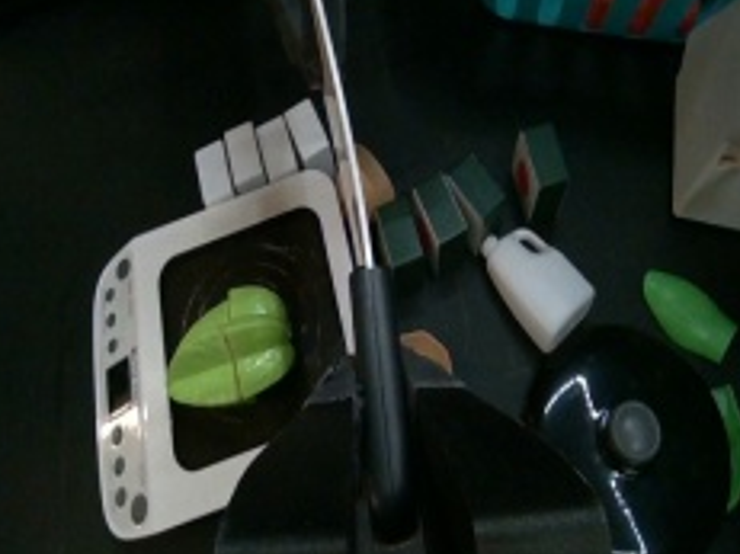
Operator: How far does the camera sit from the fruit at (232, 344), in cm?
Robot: 27.6 centimeters
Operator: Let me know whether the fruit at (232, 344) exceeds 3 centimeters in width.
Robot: yep
